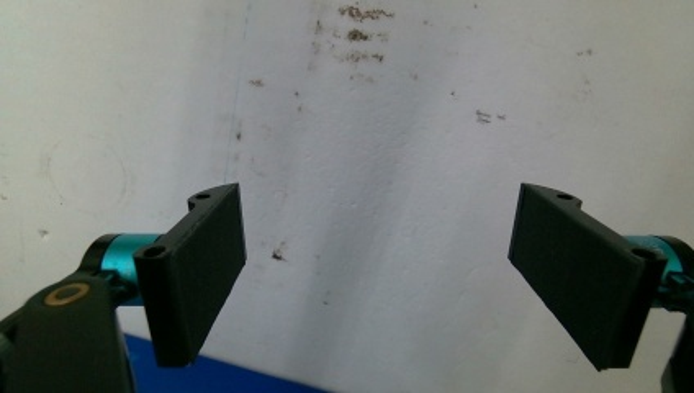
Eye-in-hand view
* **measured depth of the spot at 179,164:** 0.213m.
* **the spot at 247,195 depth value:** 0.214m.
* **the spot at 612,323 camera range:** 0.070m.
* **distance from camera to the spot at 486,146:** 0.198m.
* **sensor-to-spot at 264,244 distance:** 0.221m.
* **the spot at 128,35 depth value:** 0.198m.
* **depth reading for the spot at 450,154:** 0.200m.
